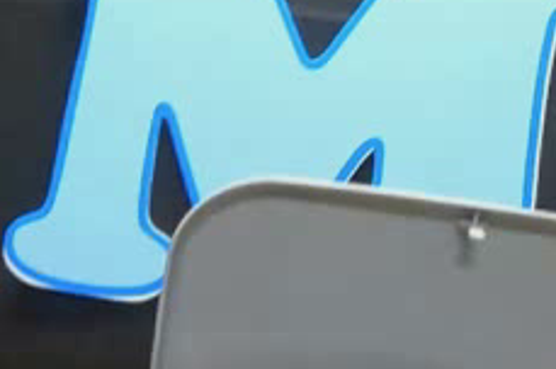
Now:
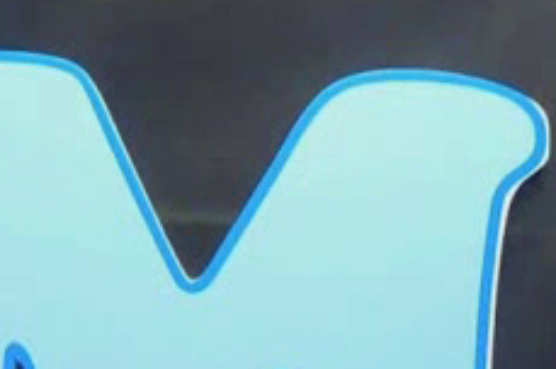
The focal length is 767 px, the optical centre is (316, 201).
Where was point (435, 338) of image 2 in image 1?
[497, 123]
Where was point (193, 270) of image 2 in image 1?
[313, 53]
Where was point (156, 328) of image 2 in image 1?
[281, 94]
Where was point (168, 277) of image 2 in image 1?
[294, 57]
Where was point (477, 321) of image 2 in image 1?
[530, 114]
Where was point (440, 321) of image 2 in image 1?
[501, 110]
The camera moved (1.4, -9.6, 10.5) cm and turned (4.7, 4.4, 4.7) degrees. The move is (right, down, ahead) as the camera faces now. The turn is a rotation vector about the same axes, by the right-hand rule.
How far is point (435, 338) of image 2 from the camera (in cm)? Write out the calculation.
Same point in image 1: (497, 123)
Lens distortion: too large to triangulate
Depth by eye ≈ 35.1 cm
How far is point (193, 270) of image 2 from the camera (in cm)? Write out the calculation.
Same point in image 1: (313, 53)
Lens distortion: too large to triangulate
Depth by eye ≈ 35.0 cm
